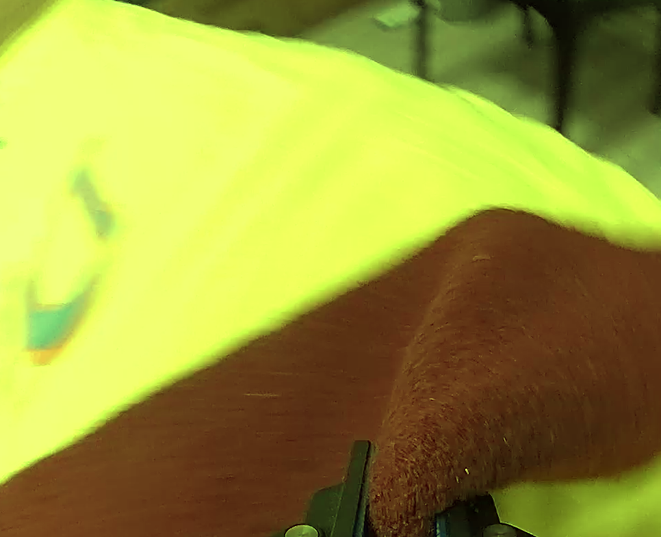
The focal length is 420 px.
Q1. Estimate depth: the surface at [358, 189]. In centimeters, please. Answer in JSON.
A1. {"estimate_cm": 22.7}

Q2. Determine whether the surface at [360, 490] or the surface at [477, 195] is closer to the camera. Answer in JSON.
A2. {"estimate": "surface at [360, 490]"}

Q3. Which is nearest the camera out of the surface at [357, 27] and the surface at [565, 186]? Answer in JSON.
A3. {"estimate": "surface at [565, 186]"}

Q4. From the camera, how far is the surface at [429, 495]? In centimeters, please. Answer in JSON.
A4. {"estimate_cm": 7.4}

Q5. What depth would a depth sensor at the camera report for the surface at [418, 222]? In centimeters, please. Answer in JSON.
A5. {"estimate_cm": 20.6}

